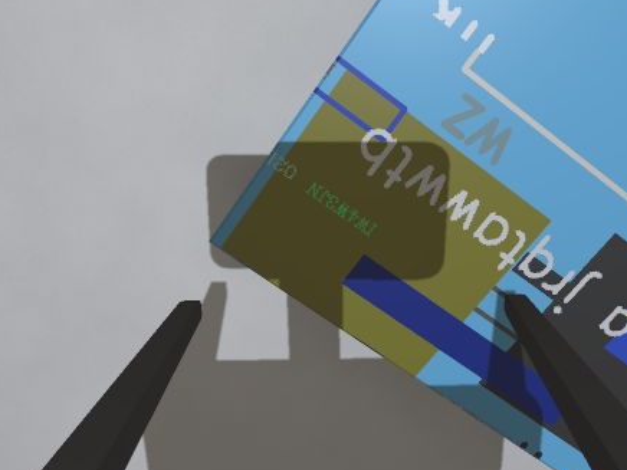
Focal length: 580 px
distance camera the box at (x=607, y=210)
about 5.3 in
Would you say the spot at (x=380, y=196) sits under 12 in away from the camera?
yes
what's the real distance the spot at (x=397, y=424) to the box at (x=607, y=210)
about 4.1 in
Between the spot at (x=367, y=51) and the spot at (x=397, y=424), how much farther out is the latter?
about 2.8 in
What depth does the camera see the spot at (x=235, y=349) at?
about 7.7 in
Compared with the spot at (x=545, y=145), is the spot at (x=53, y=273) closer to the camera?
no
